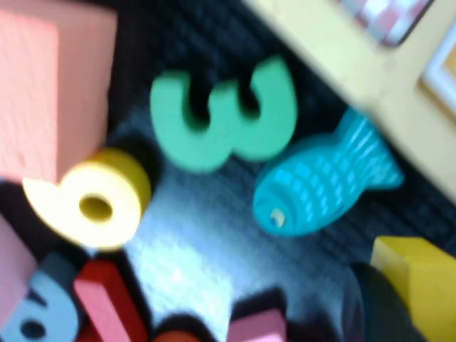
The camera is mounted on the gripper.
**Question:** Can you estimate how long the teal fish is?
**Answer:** The overall length of the teal fish works out to 0.037 m.

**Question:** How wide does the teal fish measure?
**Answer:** The teal fish is approximately 0.022 m in width.

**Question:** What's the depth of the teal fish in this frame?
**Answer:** Relative to the camera, the teal fish sits at a depth of 0.109 m.

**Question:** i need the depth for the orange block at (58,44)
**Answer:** The orange block at (58,44) lies at roughly 0.081 m from the camera.

